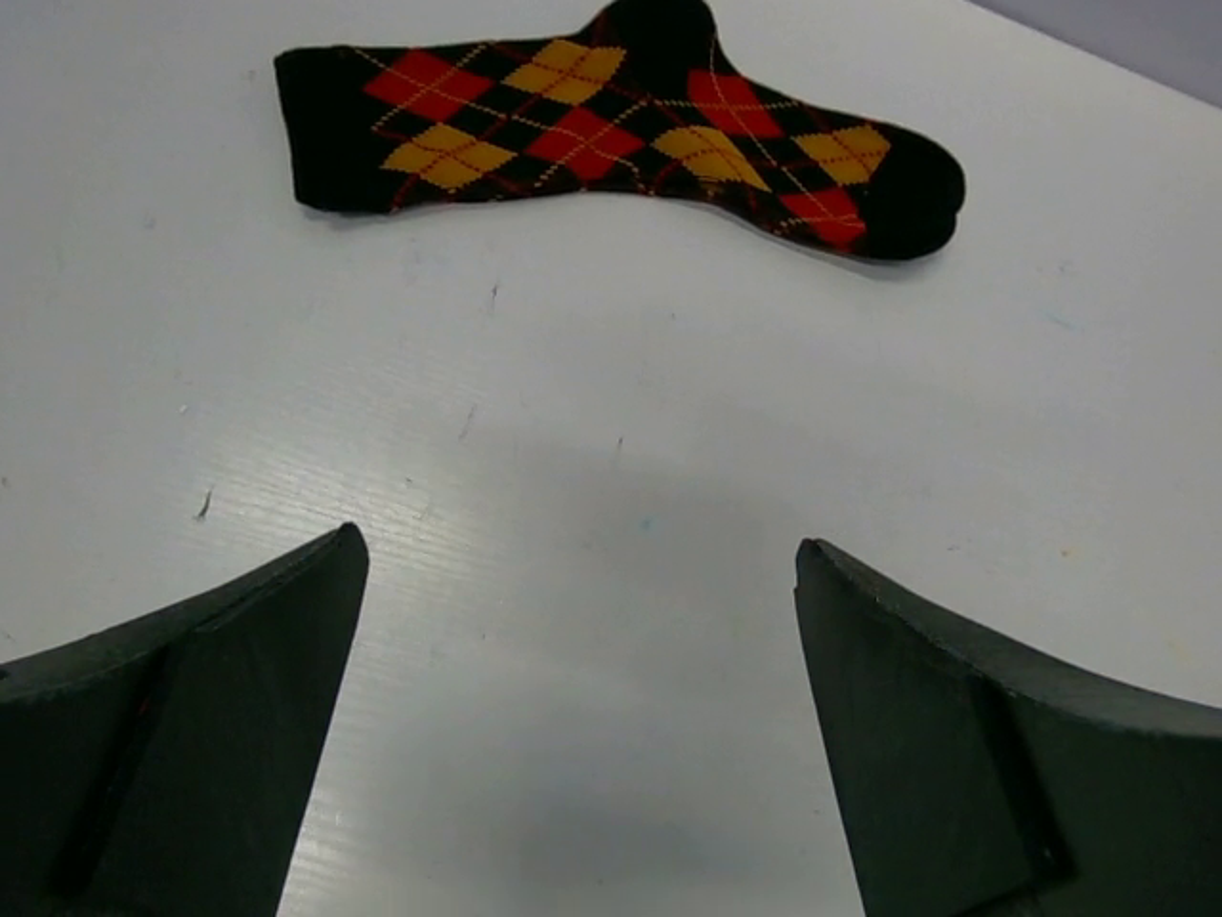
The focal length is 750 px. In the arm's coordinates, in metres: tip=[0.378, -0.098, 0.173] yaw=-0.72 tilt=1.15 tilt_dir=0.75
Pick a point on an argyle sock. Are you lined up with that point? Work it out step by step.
Argyle sock: at (634, 104)
Going straight down, the gripper lands at: (504, 606)
Error right in the image ~ 0.046 m
Error up in the image ~ 0.228 m
Image right, in the arm's axes = (cos(yaw), sin(yaw)) = (cos(-0.72), sin(-0.72)) = (0.752, -0.659)
Image up, in the arm's axes = (-sin(yaw), cos(yaw)) = (0.659, 0.752)
Move = error right * image right + error up * image up = 0.046 * (0.752, -0.659) + 0.228 * (0.659, 0.752) = (0.185, 0.141) m
Goal = tip + move = (0.378, -0.098) + (0.185, 0.141) = (0.563, 0.043) m
Distance to move = sqrt(0.185**2 + 0.141**2) = 0.233 m
Lined up (within 0.02 m)? 0.233 >= 0.02, so no
